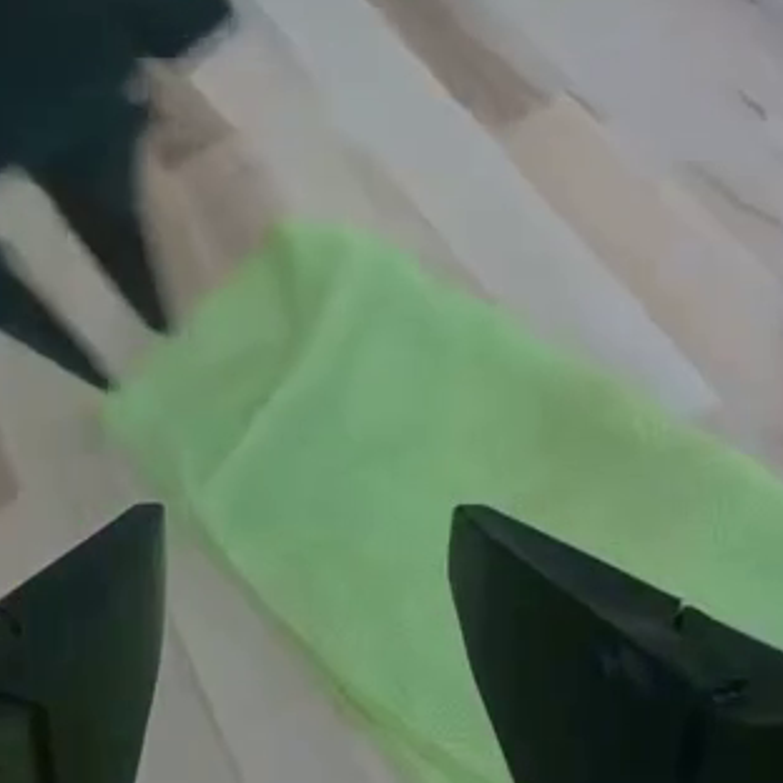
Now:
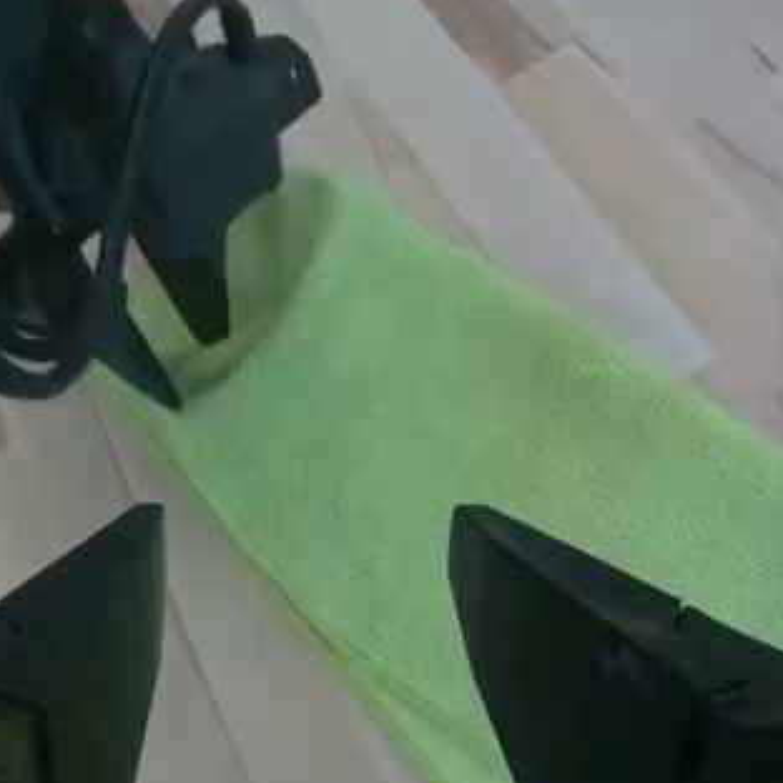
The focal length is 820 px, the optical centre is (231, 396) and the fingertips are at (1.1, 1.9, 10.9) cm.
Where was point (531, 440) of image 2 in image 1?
[543, 481]
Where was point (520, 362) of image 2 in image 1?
[529, 404]
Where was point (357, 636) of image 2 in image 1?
[387, 696]
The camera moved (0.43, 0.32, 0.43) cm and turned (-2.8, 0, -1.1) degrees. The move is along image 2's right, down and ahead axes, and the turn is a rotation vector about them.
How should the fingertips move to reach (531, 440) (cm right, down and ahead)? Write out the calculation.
In image 1: (543, 481)
Lens distortion: small
With the camera's turn undone = (543, 481) rotated by (2.8, 0, 1.1) degrees = (540, 447)
Parallax in x = 540 - 531 = 9 px, too small to triangulate
Depth by eye ≈ 29.9 cm
Right of the camera = (x - centre x) × depth / focal length = (531 - 231) × 29.9 / 820 = 10.9 cm
Down from the camera = (y - centre y) × depth / focal length = (440 - 396) × 29.9 / 820 = 1.6 cm
Offset = (right, down, depth) - fingertips = (10.9, 1.6, 29.9) - (1.1, 1.9, 10.9) = (9.8, -0.3, 19.0) cm
Would the fingertips close on that exact spot? no
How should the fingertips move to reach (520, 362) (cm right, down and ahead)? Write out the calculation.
In image 1: (529, 404)
Lens distortion: small
With the camera's turn undone = (529, 404) rotated by (2.8, 0, 1.1) degrees = (529, 370)
Parallax in x = 529 - 520 = 9 px, too small to triangulate
Depth by eye ≈ 30.9 cm
Right of the camera = (x - centre x) × depth / focal length = (520 - 231) × 30.9 / 820 = 10.9 cm
Down from the camera = (y - centre y) × depth / focal length = (362 - 396) × 30.9 / 820 = -1.3 cm
Offset = (right, down, depth) - fingertips = (10.9, -1.3, 30.9) - (1.1, 1.9, 10.9) = (9.8, -3.2, 20.0) cm
Would the fingertips close on that exact spot? no
